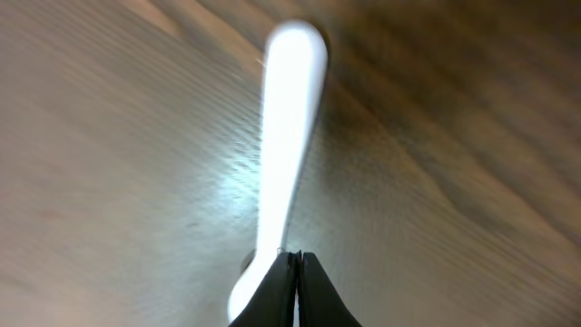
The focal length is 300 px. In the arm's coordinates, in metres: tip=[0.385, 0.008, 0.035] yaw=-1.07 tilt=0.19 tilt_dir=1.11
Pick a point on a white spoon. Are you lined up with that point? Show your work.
White spoon: at (295, 62)
Spot straight below the gripper: (301, 206)
Gap right in the image ~ -0.003 m
Gap up in the image ~ 0.064 m
Image right, in the arm's axes = (cos(yaw), sin(yaw)) = (cos(-1.07), sin(-1.07)) = (0.480, -0.877)
Image up, in the arm's axes = (-sin(yaw), cos(yaw)) = (0.877, 0.480)
Move = gap right * image right + gap up * image up = -0.003 * (0.480, -0.877) + 0.064 * (0.877, 0.480) = (0.055, 0.033) m
Target = tip + move = (0.385, 0.008) + (0.055, 0.033) = (0.440, 0.041) m
Length of the move = sqrt(0.055**2 + 0.033**2) = 0.064 m
Lined up (within 0.02 m)? 0.064 >= 0.02, so no
